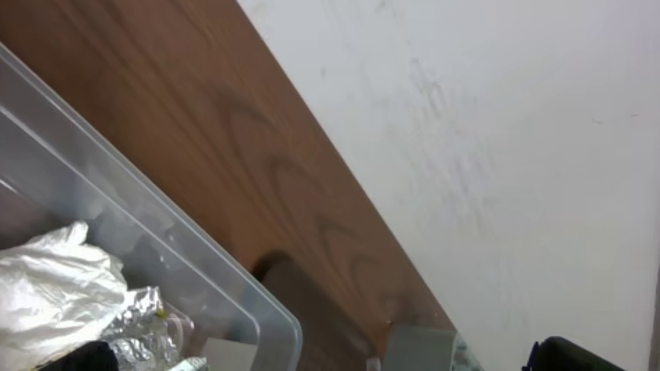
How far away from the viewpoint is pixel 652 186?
0.510 metres

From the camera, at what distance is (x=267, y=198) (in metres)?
0.459

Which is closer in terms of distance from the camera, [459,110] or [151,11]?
[151,11]

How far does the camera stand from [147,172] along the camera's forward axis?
13.37 inches

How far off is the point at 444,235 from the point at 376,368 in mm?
223

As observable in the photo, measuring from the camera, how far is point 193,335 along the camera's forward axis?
348 mm

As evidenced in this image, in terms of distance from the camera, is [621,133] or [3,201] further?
[621,133]

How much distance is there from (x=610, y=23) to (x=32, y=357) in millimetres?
466

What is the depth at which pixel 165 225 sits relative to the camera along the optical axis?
0.807ft

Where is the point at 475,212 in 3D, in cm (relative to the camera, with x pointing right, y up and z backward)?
(20.0, -3.8, -62.7)

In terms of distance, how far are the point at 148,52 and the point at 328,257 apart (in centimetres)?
31.2

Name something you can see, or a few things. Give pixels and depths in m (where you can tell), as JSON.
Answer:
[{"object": "plain white wall", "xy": [501, 91], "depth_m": 0.455}, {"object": "clear rectangular plastic box", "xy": [173, 253]}]

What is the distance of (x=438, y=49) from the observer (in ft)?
1.424

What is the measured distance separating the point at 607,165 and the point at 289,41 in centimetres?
36.9

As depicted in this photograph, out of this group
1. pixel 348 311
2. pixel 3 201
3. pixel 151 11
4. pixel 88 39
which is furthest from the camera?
pixel 348 311

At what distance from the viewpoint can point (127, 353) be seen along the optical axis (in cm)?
27.8

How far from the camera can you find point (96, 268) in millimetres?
262

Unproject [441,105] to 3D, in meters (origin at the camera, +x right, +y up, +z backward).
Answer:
(0.119, 0.085, -0.488)
